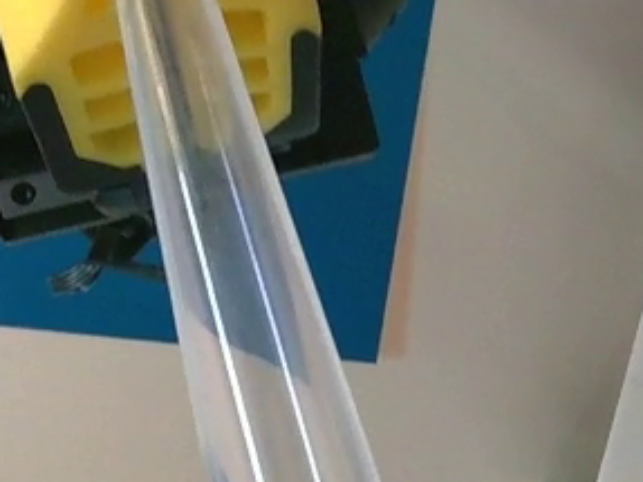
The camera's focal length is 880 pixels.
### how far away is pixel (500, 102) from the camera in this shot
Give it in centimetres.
50.1 centimetres.

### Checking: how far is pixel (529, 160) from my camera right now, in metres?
0.512 metres.

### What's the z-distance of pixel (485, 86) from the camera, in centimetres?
49.7 centimetres.

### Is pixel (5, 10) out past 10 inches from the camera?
No.

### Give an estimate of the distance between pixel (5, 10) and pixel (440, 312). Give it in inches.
16.3 inches.

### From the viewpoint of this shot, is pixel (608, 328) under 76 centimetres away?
Yes.

